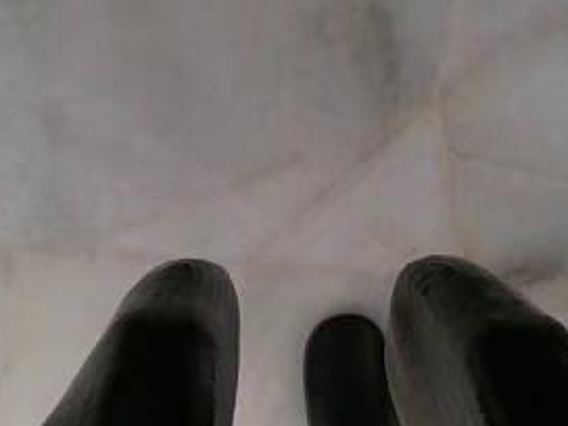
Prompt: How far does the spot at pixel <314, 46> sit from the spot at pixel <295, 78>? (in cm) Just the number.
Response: 2.9

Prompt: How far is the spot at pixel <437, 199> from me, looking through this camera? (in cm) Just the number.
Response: 66.0

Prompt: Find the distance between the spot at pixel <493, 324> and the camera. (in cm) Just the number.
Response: 7.7

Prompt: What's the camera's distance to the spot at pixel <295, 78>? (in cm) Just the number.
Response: 67.3

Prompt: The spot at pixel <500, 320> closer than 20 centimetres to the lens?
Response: Yes

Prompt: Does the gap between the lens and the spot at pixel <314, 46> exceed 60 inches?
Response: No

